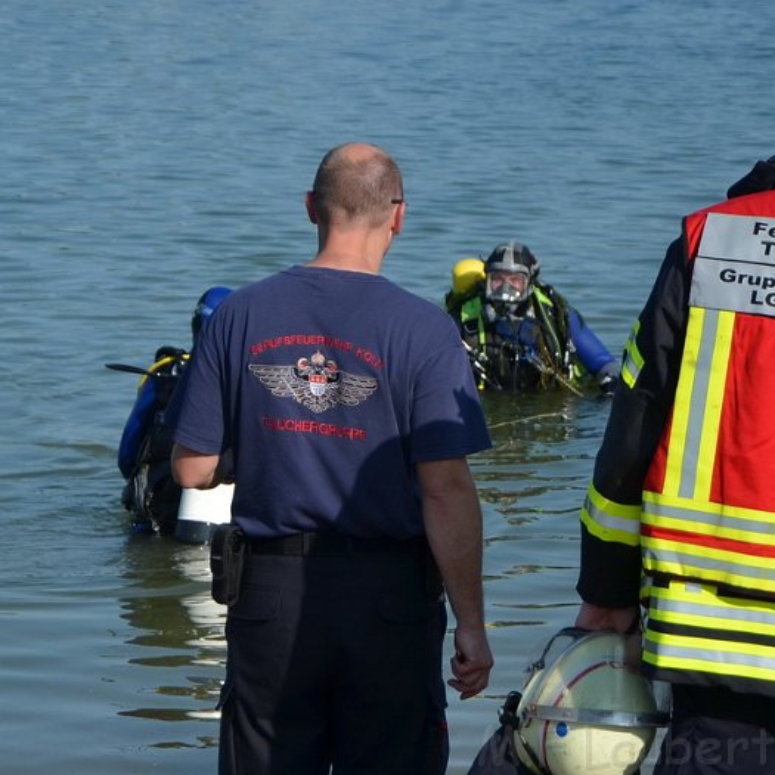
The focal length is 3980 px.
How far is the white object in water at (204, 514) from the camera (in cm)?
1588.3
